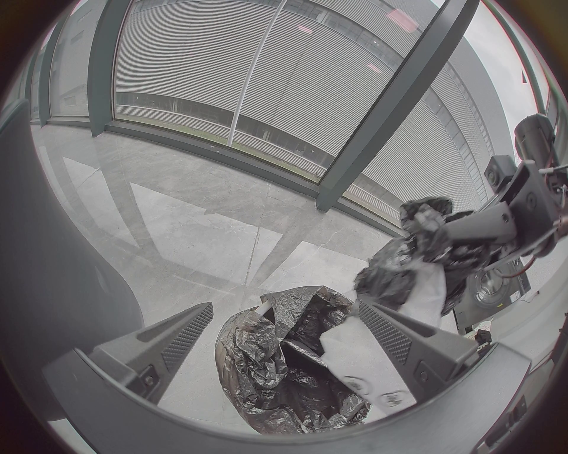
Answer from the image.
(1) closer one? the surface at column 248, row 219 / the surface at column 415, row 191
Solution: the surface at column 248, row 219
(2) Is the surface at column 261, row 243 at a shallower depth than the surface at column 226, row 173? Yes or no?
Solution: yes
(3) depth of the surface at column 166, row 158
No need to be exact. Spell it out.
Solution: fifty-seven centimetres
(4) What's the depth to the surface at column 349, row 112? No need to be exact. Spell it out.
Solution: fifty-five centimetres
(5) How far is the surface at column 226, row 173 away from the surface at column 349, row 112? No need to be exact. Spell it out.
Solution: sixty-three centimetres
